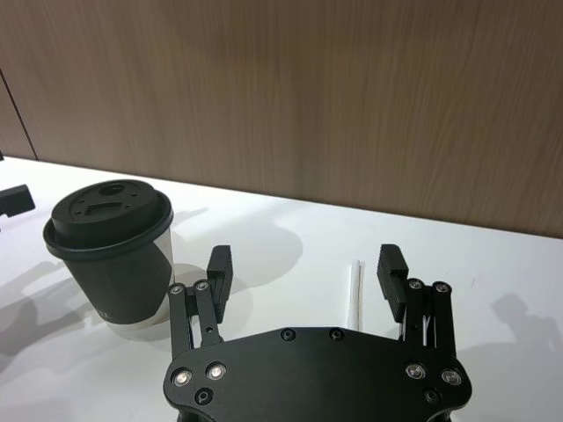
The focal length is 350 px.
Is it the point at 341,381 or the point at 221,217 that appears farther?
the point at 221,217

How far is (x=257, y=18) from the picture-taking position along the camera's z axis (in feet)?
1.200

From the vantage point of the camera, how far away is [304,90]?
38.6 cm

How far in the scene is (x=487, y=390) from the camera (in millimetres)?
246

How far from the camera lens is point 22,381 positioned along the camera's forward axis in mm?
257

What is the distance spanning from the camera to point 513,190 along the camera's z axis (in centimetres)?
36.2

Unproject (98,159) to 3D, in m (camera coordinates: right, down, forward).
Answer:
(-0.293, -0.082, 0.545)

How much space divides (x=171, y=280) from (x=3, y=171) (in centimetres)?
48.0

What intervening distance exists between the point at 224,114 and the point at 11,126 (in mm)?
406

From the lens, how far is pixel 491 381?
0.252m

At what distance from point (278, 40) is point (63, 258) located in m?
0.294

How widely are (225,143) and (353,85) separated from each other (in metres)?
0.179

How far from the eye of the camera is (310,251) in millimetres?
377

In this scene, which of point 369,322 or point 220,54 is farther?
point 220,54

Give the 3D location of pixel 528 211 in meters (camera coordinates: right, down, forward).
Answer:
(0.263, 0.000, 0.367)

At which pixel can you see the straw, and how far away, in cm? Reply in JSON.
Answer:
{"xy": [354, 294], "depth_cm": 32.1}

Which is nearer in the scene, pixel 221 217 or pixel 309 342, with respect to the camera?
pixel 309 342

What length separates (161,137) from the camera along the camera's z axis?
482mm
